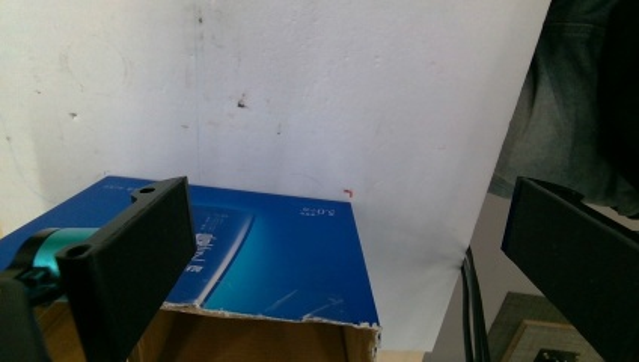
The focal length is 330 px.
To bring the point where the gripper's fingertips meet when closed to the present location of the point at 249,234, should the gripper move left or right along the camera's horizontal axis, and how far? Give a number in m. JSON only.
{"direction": "left", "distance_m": 0.064}

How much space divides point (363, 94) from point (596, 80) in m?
0.28

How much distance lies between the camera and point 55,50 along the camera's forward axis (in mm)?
274

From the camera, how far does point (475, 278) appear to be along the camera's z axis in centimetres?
34.8

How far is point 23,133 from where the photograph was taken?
0.30 meters

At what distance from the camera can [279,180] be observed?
32.1 centimetres

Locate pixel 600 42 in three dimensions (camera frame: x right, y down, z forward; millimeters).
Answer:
(312, -151, 358)

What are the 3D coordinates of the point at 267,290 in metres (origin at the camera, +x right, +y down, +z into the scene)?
(-0.031, 0.067, 0.199)

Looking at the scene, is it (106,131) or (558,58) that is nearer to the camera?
(106,131)

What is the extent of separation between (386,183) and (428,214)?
6.0cm

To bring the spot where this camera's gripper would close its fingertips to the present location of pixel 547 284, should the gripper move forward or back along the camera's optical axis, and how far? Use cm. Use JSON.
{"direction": "back", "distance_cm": 3.1}

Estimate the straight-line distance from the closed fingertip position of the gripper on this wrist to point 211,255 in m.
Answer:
0.14

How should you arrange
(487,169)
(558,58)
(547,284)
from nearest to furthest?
(547,284) < (487,169) < (558,58)

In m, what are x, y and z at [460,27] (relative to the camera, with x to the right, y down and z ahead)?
(0.122, -0.131, 0.278)

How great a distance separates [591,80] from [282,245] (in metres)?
0.39

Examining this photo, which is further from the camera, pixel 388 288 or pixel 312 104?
pixel 388 288

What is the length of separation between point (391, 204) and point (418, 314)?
0.496 ft

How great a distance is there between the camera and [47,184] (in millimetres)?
314

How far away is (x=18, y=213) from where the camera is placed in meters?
0.32

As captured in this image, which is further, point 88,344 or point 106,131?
point 106,131

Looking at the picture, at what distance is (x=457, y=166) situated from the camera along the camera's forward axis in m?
0.32

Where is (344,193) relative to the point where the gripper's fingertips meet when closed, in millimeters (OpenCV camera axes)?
(16, 7, 215)

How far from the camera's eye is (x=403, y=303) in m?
0.38

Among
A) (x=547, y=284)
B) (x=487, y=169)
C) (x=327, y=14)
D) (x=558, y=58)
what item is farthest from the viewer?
(x=558, y=58)

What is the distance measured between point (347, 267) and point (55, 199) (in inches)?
11.72

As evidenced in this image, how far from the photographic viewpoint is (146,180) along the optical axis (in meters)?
0.31

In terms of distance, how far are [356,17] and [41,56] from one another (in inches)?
10.59
